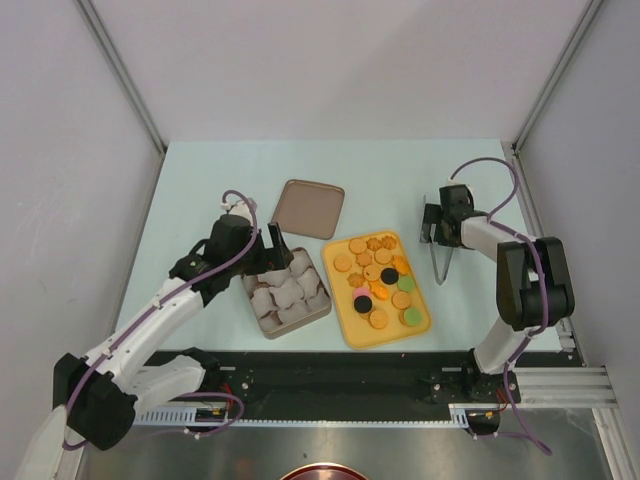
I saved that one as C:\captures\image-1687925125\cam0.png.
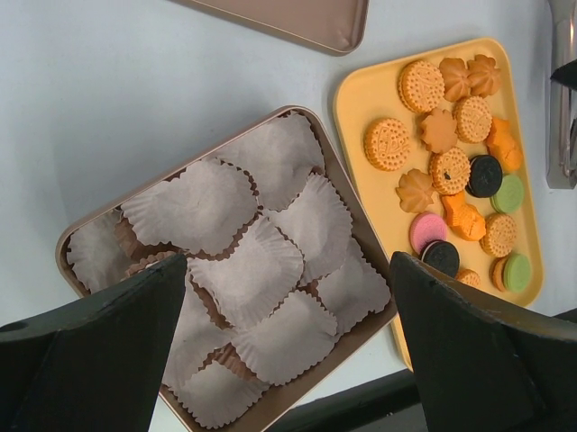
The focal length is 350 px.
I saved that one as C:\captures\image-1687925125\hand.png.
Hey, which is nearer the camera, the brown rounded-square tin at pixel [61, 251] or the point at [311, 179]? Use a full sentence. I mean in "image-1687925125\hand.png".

In the comparison between the brown rounded-square tin at pixel [61, 251] and the point at [311, 179], the closer to the camera is the brown rounded-square tin at pixel [61, 251].

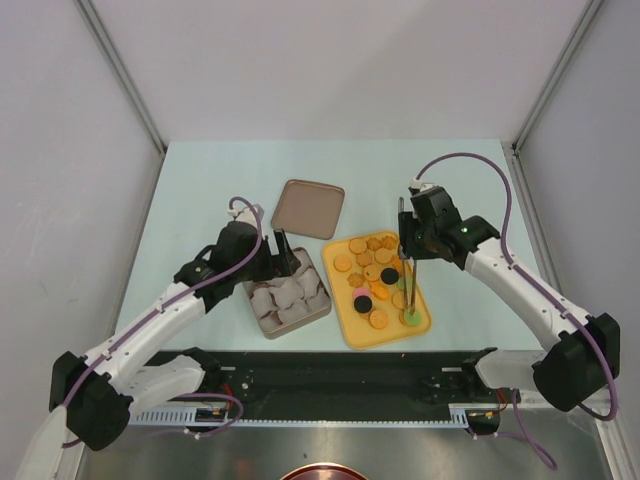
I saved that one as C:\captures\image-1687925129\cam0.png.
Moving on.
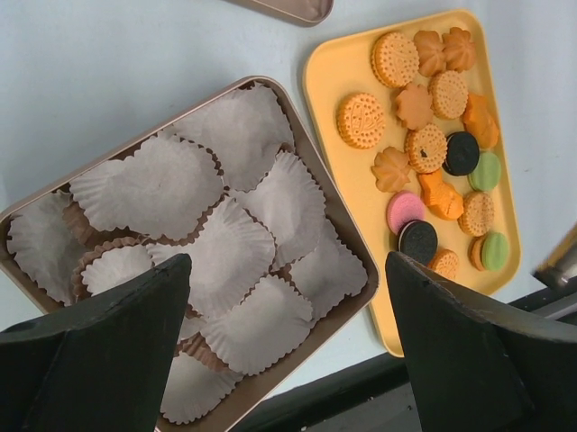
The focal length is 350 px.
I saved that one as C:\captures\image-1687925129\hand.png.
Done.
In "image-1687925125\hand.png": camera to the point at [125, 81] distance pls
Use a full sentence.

Looking through the camera, the point at [125, 81] is about 24.2 centimeters away.

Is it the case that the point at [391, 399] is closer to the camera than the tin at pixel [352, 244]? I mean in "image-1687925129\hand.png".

No.

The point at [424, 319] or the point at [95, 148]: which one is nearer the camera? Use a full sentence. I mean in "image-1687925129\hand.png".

Between the point at [424, 319] and the point at [95, 148], the one more in the foreground is the point at [424, 319].

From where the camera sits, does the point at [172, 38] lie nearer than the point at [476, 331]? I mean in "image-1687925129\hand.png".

No.

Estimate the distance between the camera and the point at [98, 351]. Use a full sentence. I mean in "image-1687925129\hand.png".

The point at [98, 351] appears at a camera distance of 7.8 centimeters.

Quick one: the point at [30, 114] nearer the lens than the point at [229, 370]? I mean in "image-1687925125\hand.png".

Yes.

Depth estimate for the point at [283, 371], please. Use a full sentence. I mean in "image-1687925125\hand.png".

The z-distance from the camera to the point at [283, 371] is 27.7 centimeters.

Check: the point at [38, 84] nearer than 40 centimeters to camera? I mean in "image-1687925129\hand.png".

Yes.

